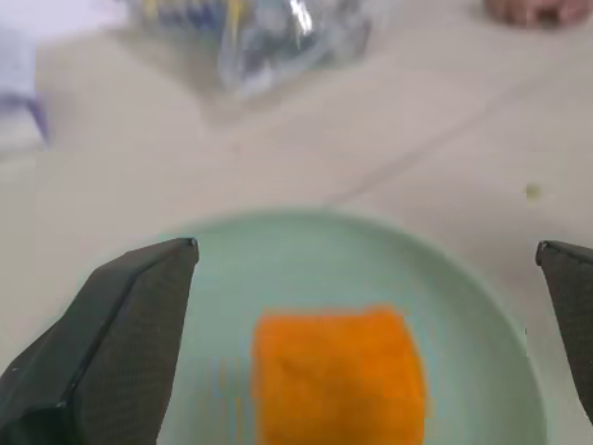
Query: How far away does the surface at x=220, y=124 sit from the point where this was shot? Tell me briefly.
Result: Maybe 0.364 meters.
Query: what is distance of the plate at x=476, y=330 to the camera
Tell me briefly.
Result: 0.205 meters or so.
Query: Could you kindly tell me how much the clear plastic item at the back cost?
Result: Sorry, the photo can't show its price.
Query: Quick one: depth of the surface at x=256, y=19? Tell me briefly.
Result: Maybe 0.379 meters.
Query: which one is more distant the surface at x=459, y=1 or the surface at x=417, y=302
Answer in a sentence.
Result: That would be the surface at x=459, y=1.
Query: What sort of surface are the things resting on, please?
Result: They are on a light beige, flat surface with a faint line across it.
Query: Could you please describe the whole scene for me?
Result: A bright orange, block-like object sits on a pale green round plate, with dark gripper fingers at either side. Behind the plate, a clear crinkly plastic bag or wrapper lies on a light surface. The picture is rather blurry.
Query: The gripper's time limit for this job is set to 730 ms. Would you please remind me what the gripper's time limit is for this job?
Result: It is 730 ms.
